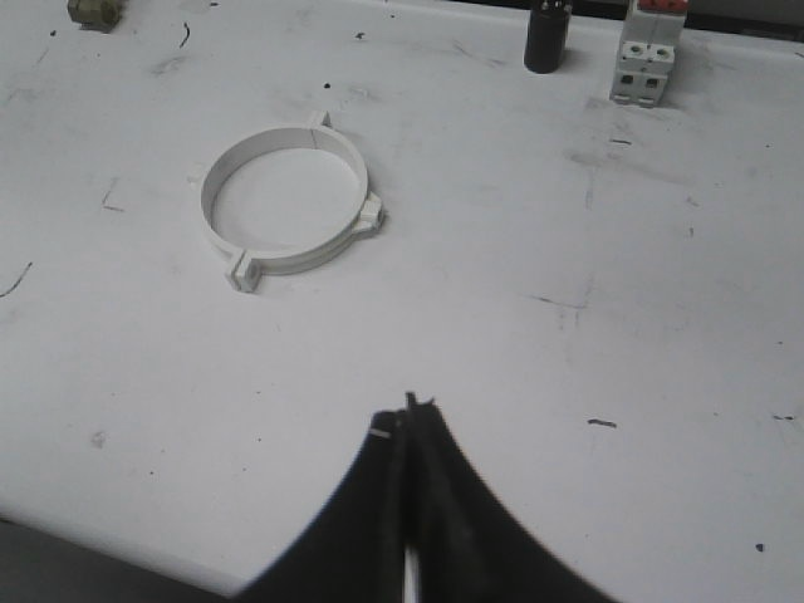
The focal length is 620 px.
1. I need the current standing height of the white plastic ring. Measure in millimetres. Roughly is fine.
About 21 millimeters
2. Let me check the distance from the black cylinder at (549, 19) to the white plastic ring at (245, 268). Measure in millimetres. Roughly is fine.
About 284 millimeters
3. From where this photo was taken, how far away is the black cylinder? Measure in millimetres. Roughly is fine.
About 456 millimeters
